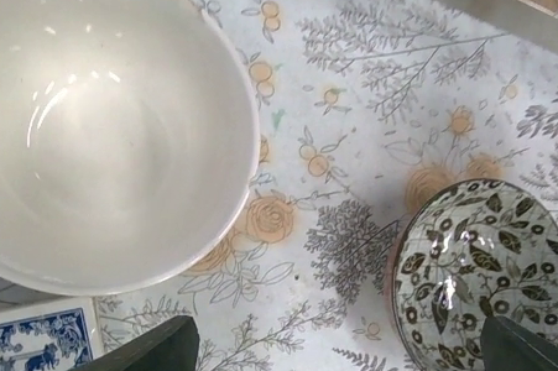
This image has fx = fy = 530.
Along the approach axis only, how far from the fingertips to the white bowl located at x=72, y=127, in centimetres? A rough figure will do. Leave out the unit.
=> 11
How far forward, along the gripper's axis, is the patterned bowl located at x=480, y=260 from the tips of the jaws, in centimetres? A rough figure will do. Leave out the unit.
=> 13
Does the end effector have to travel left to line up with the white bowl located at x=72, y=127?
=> yes
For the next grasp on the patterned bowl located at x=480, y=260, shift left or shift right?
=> right
